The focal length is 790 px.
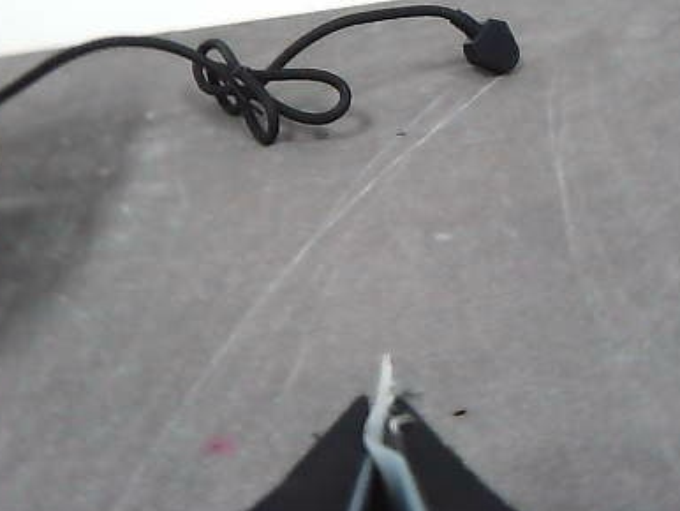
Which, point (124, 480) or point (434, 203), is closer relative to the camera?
point (124, 480)

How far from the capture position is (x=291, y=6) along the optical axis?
73.0 cm

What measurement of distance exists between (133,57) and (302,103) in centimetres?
21.5

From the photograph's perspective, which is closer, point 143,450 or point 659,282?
point 143,450

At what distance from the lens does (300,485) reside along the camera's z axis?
0.313 feet

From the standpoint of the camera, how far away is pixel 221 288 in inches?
15.12

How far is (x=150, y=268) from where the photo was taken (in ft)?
1.33

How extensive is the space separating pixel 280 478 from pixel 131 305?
139mm

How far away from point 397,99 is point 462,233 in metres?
0.18

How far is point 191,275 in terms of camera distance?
1.302ft

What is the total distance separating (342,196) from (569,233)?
0.13 meters

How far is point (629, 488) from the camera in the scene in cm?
25.2

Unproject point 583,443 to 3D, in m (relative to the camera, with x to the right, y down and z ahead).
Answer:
(0.084, 0.065, 0.270)

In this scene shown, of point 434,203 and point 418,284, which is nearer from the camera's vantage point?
point 418,284

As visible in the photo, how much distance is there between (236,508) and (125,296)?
0.15 metres

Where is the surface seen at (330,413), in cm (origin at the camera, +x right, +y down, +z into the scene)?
(-0.4, 6.0, 30.3)

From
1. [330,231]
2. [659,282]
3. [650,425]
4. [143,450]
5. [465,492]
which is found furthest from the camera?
[330,231]

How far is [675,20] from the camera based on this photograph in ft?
1.93

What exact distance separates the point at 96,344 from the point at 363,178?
175mm

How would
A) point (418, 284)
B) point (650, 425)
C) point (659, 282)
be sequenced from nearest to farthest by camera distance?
point (650, 425) → point (659, 282) → point (418, 284)

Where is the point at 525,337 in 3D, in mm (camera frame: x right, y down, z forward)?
(76, 33, 320)

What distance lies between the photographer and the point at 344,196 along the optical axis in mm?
439

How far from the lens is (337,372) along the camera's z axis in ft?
1.05
